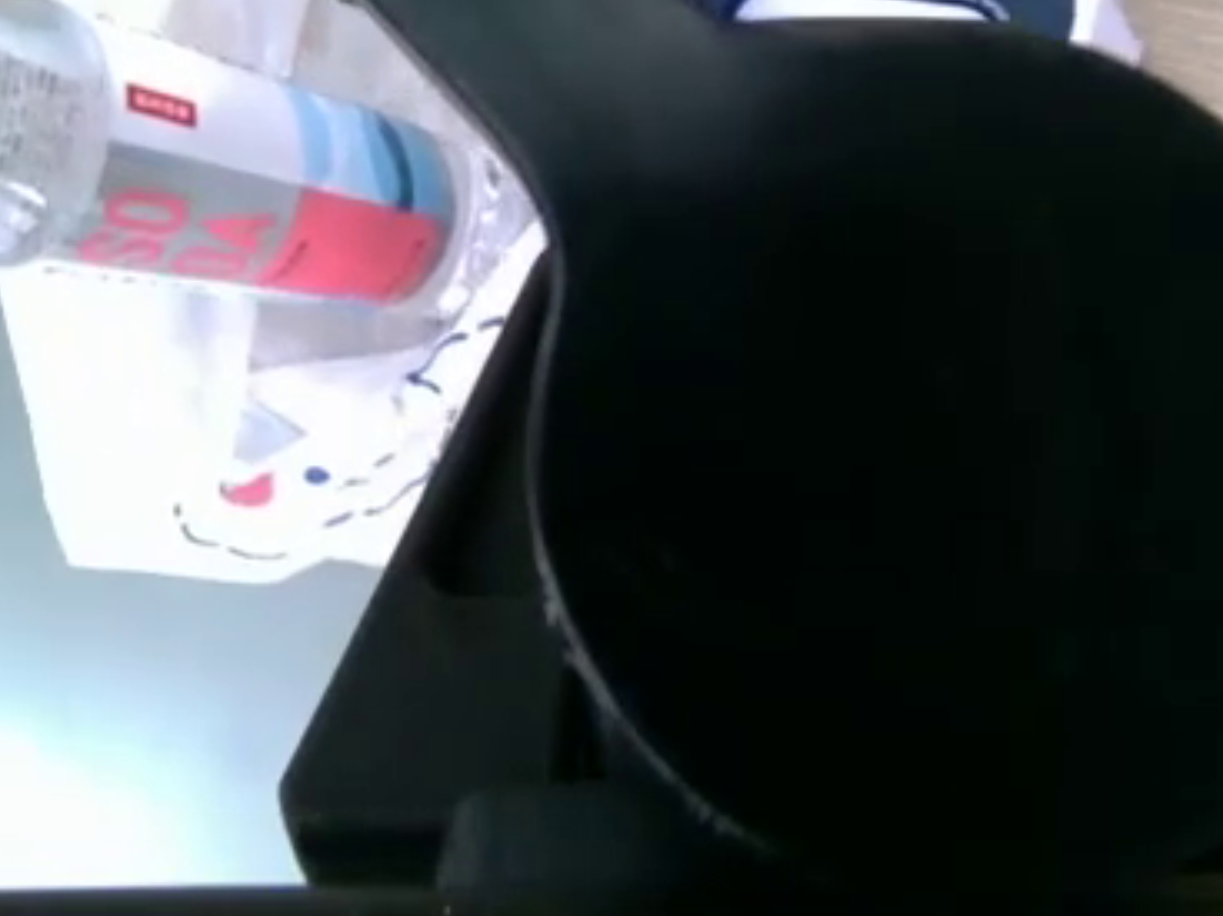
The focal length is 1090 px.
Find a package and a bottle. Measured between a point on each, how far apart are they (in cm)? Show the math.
Package: pixel (241, 421), depth ≈ 37.8 cm
Bottle: pixel (64, 141), depth ≈ 20.8 cm
Offset across the image ≈ 7.9 cm
Depth offset = 37.8 - 20.8 = 17.0 cm
Distance = √(offset across the image² + depth offset²) = √(7.9² + 17.0²) = 18.7 cm
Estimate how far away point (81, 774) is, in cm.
140.1
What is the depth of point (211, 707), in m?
1.321
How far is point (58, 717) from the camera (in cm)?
143.0
